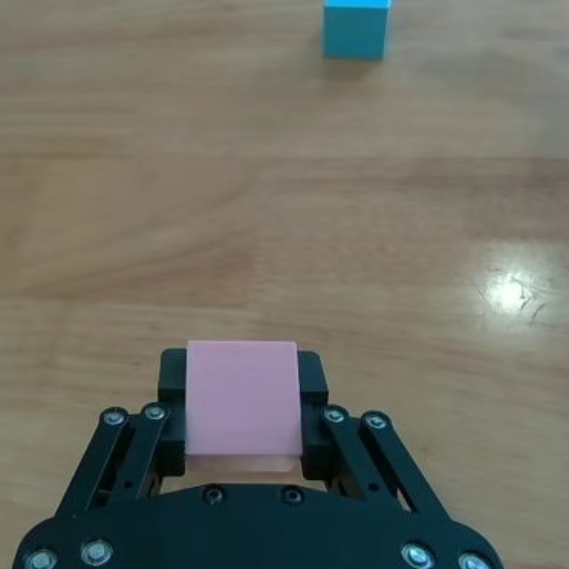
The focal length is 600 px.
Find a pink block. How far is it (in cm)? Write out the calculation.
Location: (242, 384)
Edges: (187, 406), (299, 406)
Size in pixels = 299 − 187 = 112 px
True size ≈ 2.8 cm
Depth = focal length × true size / size in pixels = 600 × 2.8 / 112 = 15.0 cm
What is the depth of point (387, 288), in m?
0.225
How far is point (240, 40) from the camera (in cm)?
32.1
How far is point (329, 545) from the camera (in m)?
0.095
